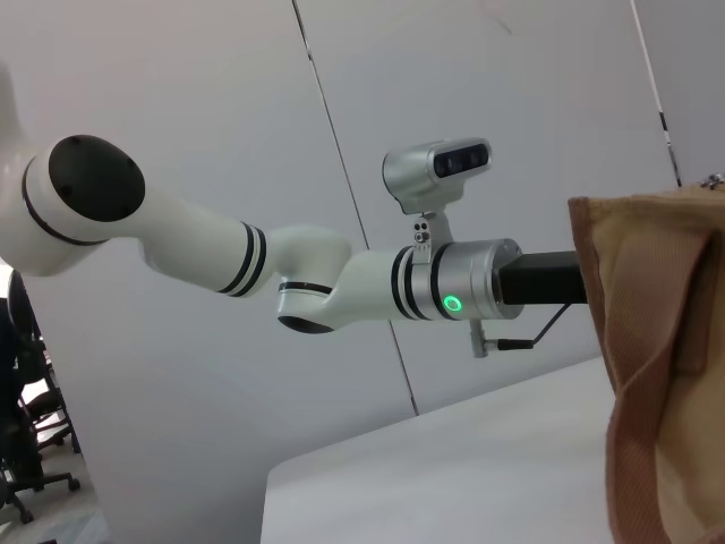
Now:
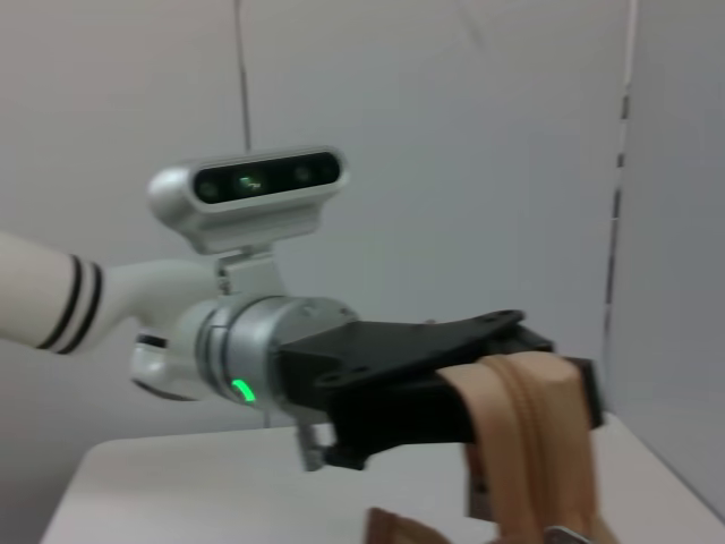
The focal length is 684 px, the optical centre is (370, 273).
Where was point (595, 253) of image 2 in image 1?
[662, 183]
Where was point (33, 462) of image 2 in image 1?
[221, 506]
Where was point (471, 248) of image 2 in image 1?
[552, 207]
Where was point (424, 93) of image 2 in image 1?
[472, 87]
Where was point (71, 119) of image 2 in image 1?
[198, 184]
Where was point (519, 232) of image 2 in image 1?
[589, 183]
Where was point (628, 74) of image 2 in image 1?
[635, 27]
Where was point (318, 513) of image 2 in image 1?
[500, 444]
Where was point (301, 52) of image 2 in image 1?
[366, 82]
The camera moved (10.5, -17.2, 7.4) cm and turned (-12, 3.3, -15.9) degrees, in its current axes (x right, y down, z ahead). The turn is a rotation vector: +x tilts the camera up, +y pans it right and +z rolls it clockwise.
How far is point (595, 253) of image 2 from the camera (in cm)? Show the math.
Match in image 1: (662, 183)
Lens distortion: small
Without the rotation = (662, 183) rotated by (12, -3.3, 15.9) degrees = (660, 118)
Parallax in y = 118 - 253 = -135 px
Pixels from centre = 118 - 273 = -155 px
Depth = (focal length * move down - pixels from centre * move ahead) / parallax = (684 * (-17.2) - (-155) * 7.4) / (-135) = (-11764.8 - (-1147)) / (-135) = -10617.8 / (-135) = 78.7 cm
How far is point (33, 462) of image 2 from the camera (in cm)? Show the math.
Match in image 1: (221, 506)
Lens distortion: small
Without the rotation = (221, 506) rotated by (12, -3.3, 15.9) degrees = (149, 306)
Parallax in y = 306 - 462 = -156 px
Pixels from centre = 306 - 273 = 33 px
Depth = (focal length * move down - pixels from centre * move ahead) / parallax = (684 * (-17.2) - 33 * 7.4) / (-156) = (-11764.8 - 244.2) / (-156) = -12009 / (-156) = 77.0 cm
